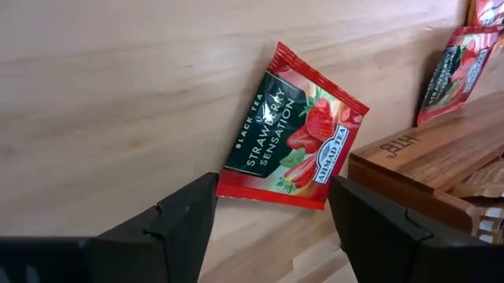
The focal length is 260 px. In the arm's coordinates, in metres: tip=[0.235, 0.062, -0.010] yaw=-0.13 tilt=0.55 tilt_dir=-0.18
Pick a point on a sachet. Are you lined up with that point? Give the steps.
Sachet: pixel (293, 129)
Where the gripper would land: (277, 188)
Gap right in the image: about 0.001 m
Gap up in the image: about 0.028 m
Image right, in the arm's axes = (cos(yaw), sin(yaw)) = (cos(-0.13), sin(-0.13)) = (0.992, -0.130)
Image up, in the arm's axes = (-sin(yaw), cos(yaw)) = (0.130, 0.992)
Move = gap right * image right + gap up * image up = 0.001 * (0.992, -0.130) + 0.028 * (0.130, 0.992) = (0.005, 0.028) m
New position = tip + move = (0.235, 0.062) + (0.005, 0.028) = (0.240, 0.090) m
Distance to move = sqrt(0.005^2 + 0.028^2) = 0.028 m
Lined up (within 0.02 m)? 0.028 >= 0.02, so no
